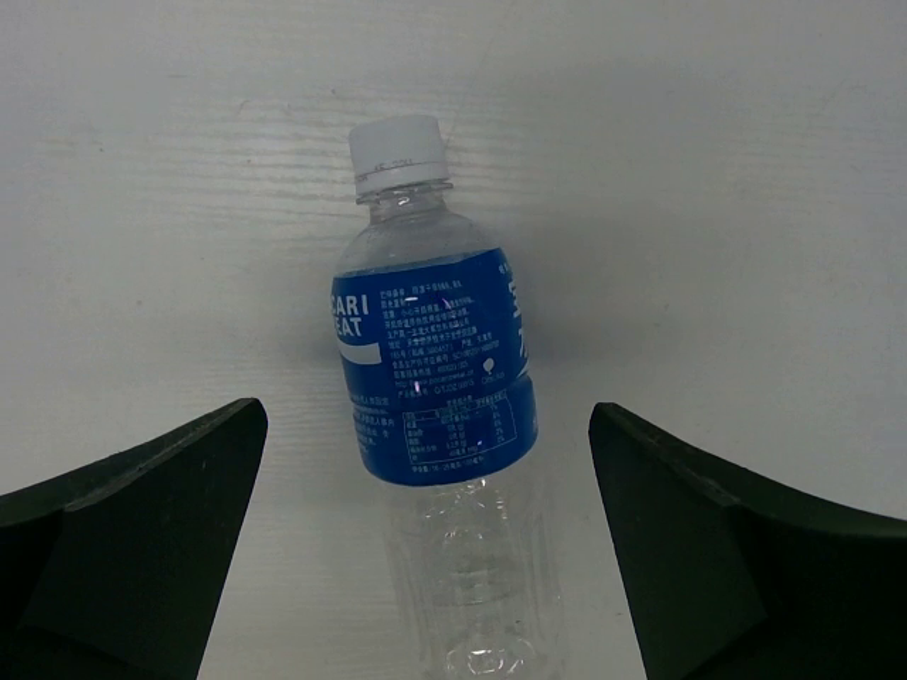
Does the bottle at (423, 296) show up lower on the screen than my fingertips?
No
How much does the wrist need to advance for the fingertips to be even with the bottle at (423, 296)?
Roughly 3.1 cm
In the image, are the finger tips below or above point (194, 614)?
Above
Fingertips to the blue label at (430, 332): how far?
Roughly 2.5 cm
